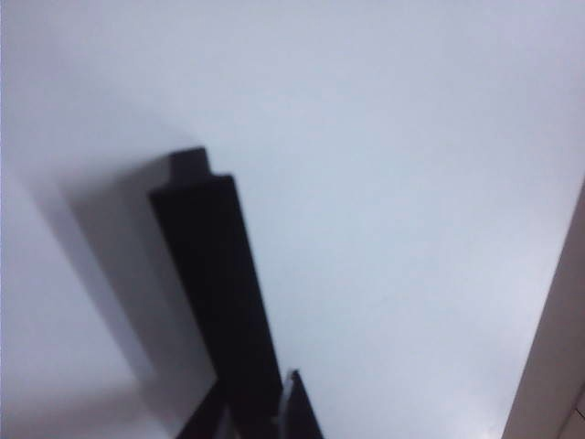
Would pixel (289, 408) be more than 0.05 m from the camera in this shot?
Yes.
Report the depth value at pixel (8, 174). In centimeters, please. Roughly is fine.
8 cm.
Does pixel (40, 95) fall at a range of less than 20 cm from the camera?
Yes.
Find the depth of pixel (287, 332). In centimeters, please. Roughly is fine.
11 cm.
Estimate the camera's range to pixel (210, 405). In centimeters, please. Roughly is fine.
8 cm.
